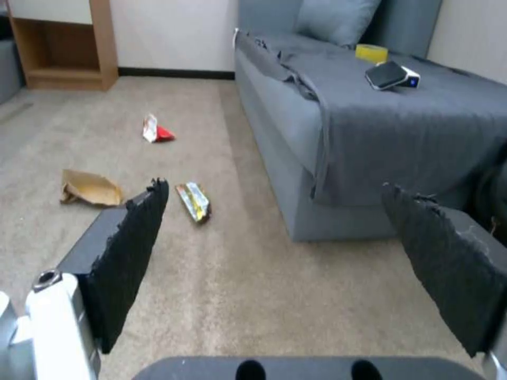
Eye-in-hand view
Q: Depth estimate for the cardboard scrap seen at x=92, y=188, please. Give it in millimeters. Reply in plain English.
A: The cardboard scrap seen at x=92, y=188 appears at a camera distance of 740 mm.
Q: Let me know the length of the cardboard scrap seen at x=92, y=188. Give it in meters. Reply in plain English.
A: Lengthwise, the cardboard scrap seen at x=92, y=188 comes in at around 0.161 m.
